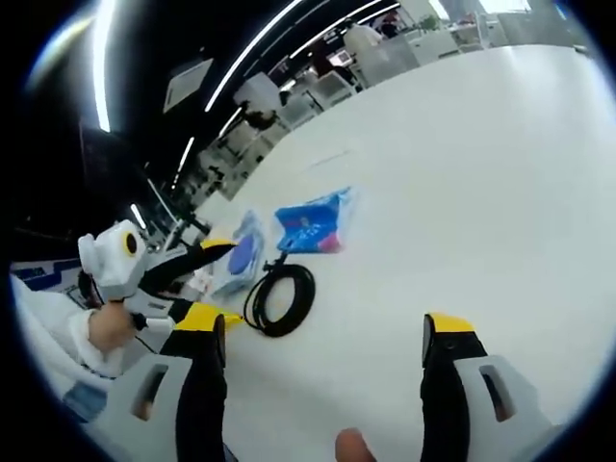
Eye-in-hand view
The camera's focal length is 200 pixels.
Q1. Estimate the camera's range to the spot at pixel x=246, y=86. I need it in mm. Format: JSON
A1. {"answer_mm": 3839}

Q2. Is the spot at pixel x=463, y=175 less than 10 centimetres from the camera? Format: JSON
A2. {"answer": false}

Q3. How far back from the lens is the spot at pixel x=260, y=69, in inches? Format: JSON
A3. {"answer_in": 145.7}

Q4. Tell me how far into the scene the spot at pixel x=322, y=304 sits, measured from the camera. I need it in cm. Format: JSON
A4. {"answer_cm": 20.9}

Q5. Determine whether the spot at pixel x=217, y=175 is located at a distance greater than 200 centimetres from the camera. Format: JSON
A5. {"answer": true}

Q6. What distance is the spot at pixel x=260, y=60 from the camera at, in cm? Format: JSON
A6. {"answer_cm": 356.0}

